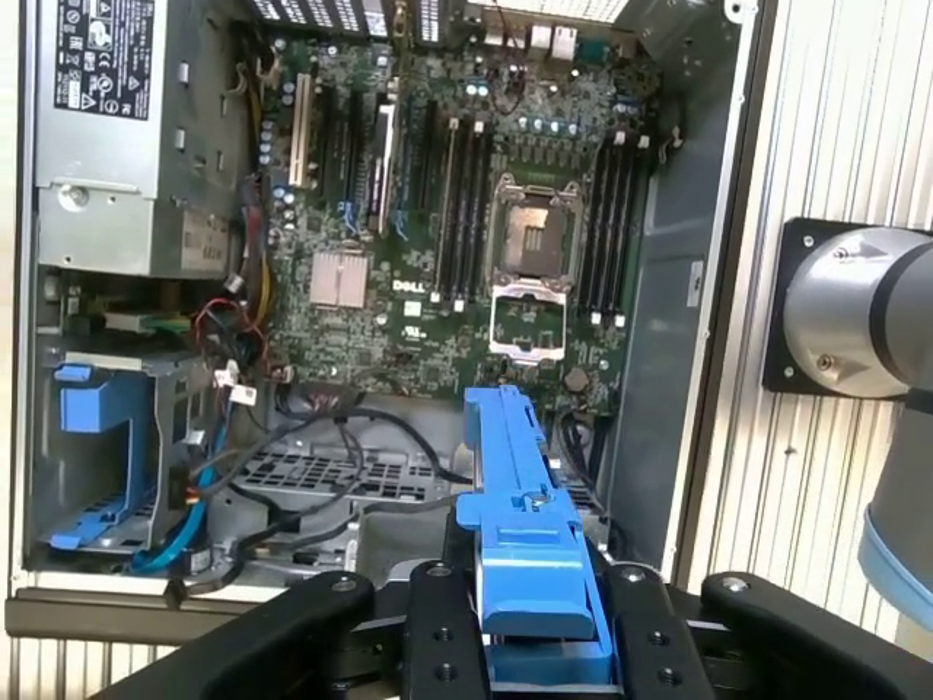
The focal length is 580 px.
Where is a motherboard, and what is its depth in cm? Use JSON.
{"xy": [458, 188], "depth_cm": 48.3}
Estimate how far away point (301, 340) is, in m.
0.495
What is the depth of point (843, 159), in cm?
52.9
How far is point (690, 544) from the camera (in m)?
0.370
